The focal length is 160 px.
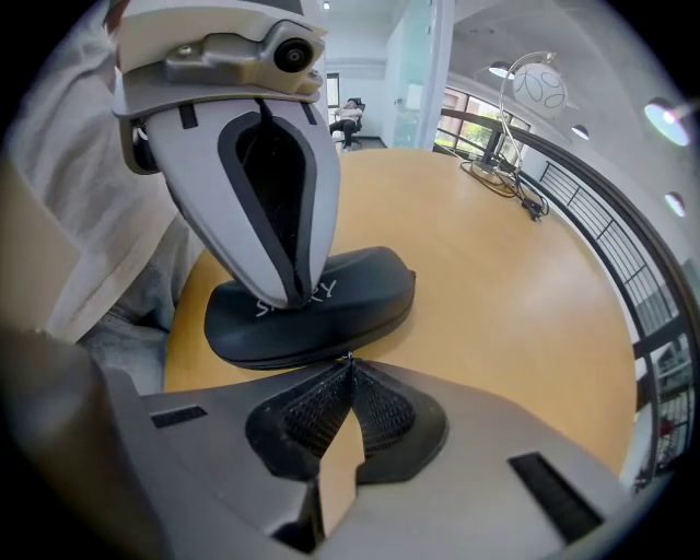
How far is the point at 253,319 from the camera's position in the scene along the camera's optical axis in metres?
0.083

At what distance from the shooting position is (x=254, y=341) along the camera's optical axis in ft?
0.264

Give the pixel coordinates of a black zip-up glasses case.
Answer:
(357, 298)

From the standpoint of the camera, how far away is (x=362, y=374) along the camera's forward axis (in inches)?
3.04

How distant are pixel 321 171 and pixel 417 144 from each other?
1.903 meters

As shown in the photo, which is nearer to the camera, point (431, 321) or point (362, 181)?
point (431, 321)

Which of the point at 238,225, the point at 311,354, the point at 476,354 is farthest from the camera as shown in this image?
the point at 476,354

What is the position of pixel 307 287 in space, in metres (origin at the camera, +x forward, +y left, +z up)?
(0.093, 0.025, -0.005)

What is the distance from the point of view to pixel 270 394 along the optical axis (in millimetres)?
44

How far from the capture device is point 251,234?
69 mm

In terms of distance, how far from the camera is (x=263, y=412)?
35mm

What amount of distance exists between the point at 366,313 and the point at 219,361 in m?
0.148

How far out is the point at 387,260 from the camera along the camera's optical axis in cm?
11.6

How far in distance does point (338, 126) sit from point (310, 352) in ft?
13.542

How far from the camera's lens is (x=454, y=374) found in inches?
4.39

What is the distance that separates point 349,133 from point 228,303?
13.245 ft

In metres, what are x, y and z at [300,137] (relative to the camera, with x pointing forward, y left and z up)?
(0.082, 0.032, 0.088)

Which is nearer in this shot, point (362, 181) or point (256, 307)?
point (256, 307)
